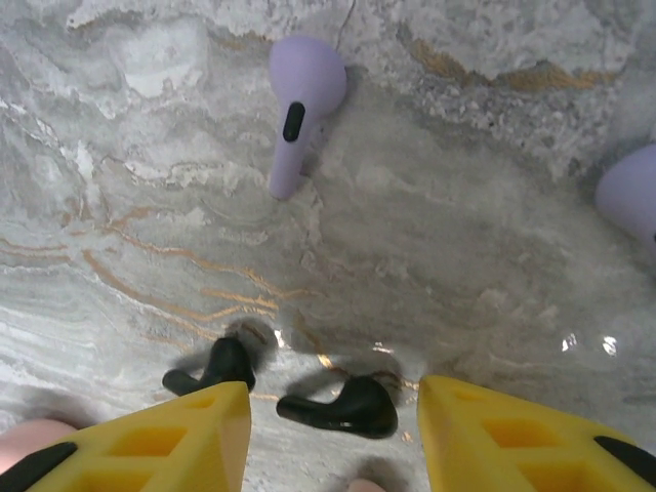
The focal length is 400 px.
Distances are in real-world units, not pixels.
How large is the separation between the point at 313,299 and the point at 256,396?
0.04 metres

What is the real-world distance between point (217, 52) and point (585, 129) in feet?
0.25

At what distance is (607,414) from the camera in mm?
87

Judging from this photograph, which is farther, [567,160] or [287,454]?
[287,454]

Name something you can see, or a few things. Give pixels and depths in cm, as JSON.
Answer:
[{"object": "black earbud", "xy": [347, 409], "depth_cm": 9.6}]

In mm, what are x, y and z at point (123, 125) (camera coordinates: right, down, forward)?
(-52, -31, 101)

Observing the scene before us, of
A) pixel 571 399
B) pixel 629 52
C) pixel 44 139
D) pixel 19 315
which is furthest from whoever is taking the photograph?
pixel 19 315

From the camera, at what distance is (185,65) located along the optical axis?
0.301 feet

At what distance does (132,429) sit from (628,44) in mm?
109

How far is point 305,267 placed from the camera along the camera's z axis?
98 millimetres

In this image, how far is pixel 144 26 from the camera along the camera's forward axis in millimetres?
92

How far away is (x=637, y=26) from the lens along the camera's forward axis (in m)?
0.07

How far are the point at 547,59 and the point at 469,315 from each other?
53 millimetres

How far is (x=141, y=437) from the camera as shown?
0.232ft

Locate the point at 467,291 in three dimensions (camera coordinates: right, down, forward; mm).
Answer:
(31, 10, 88)

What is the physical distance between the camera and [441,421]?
77mm

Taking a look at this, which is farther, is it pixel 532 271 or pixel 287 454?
pixel 287 454

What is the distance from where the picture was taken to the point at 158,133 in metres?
0.10
